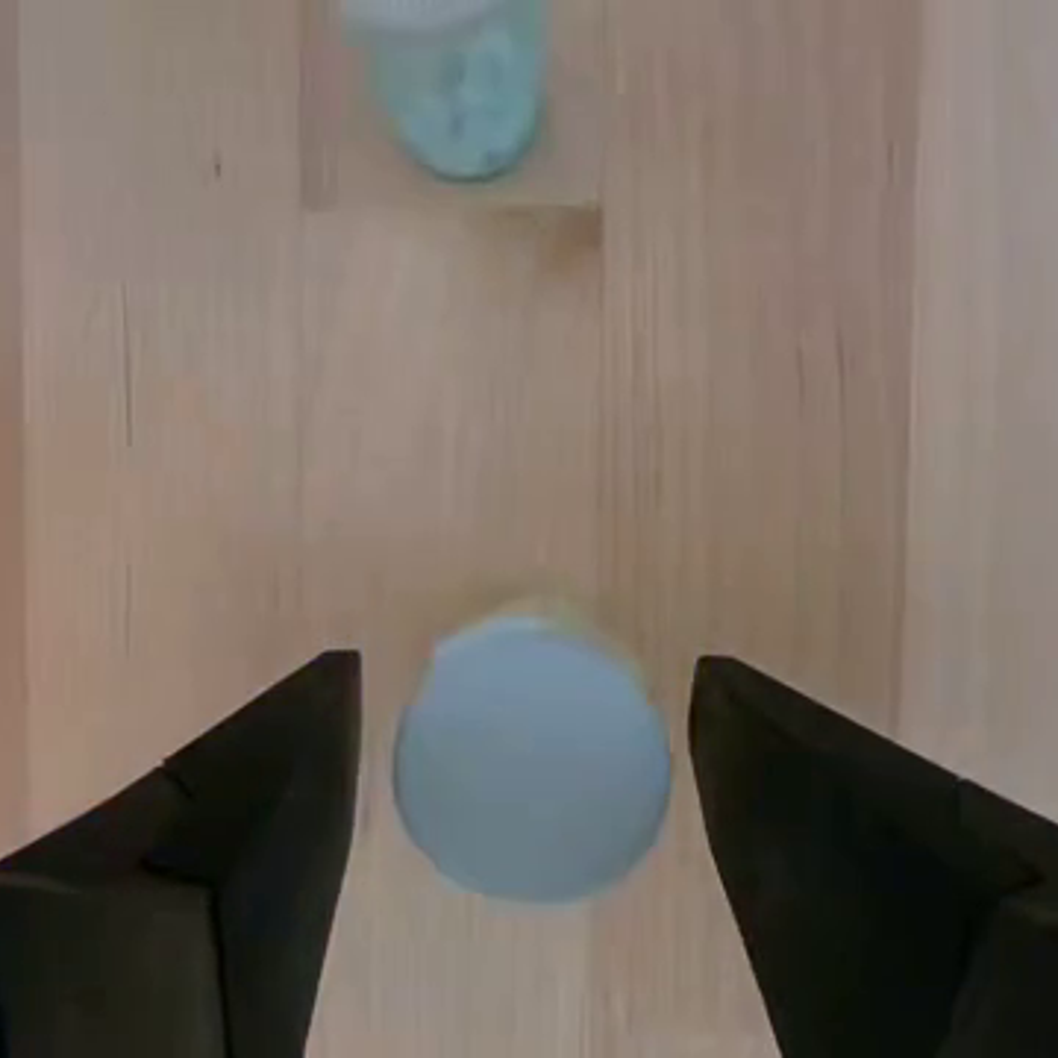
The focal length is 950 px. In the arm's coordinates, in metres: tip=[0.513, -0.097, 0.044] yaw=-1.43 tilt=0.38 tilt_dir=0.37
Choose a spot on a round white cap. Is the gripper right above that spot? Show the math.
Round white cap: at (530, 753)
Spot straight below the gripper: (530, 703)
Offset right in the image ≈ 0.000 m
Offset up in the image ≈ -0.002 m
Image right, in the arm's axes = (cos(yaw), sin(yaw)) = (cos(-1.43), sin(-1.43)) = (0.140, -0.990)
Image up, in the arm's axes = (-sin(yaw), cos(yaw)) = (0.990, 0.140)
Move = offset right · image right + offset up · image up = 0.000 · (0.140, -0.990) + (-0.002) · (0.990, 0.140) = (-0.002, 0.000) m
Goal = tip + move = (0.513, -0.097) + (-0.002, 0.000) = (0.511, -0.097) m
Distance to move = √((-0.002)² + 0.000²) = 0.002 m
Lined up (within 0.02 m)? 0.002 < 0.02, so yes
